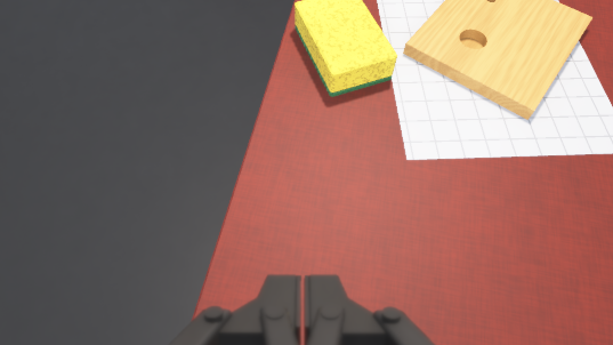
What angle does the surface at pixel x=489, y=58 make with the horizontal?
Roughly 0 deg

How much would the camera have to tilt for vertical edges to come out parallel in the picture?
Roughly 61 deg

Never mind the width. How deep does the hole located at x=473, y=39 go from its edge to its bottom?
Roughly 0.012m

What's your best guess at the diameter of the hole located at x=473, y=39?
Roughly 0.029m

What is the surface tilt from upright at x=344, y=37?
Roughly 90 deg

